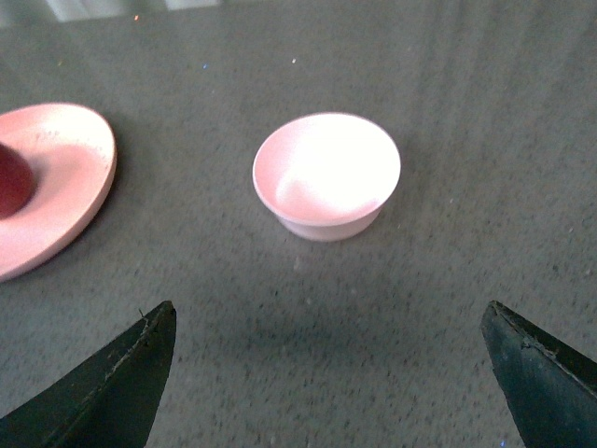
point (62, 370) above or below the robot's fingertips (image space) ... Below.
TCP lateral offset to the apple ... 0.281 m to the left.
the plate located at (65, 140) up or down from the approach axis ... Down.
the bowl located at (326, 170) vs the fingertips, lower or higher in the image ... Higher.
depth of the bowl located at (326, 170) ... 0.358 m.
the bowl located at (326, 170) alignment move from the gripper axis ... 0.018 m to the right, 0.061 m down.
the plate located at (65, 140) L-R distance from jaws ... 0.276 m to the left.
